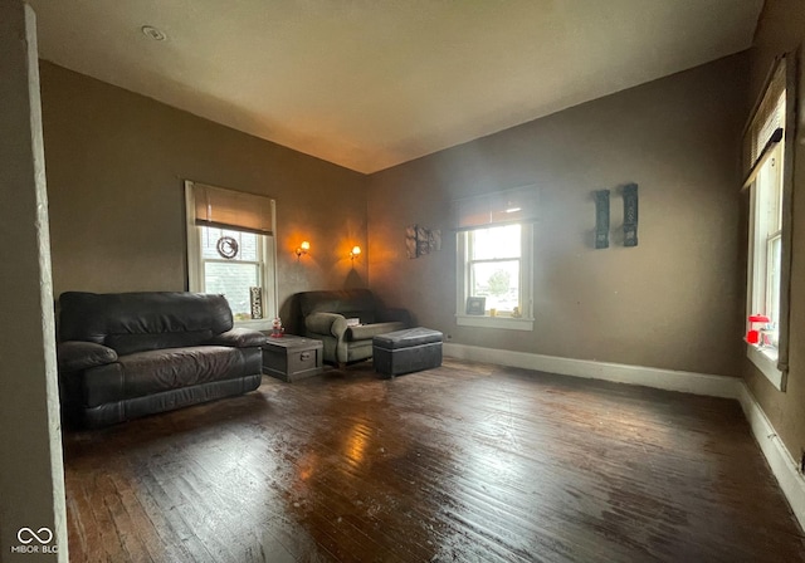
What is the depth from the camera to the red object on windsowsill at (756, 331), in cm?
246.9
